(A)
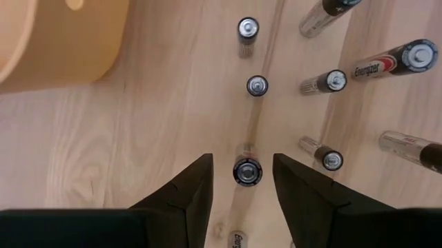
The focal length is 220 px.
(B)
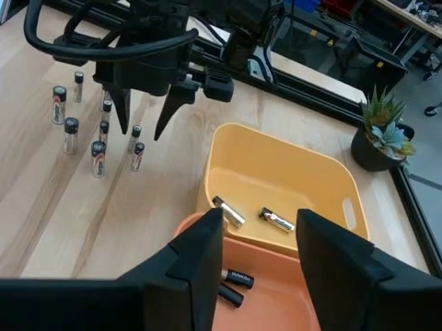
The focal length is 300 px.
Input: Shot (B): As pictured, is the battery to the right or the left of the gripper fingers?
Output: Left.
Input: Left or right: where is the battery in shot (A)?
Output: Right.
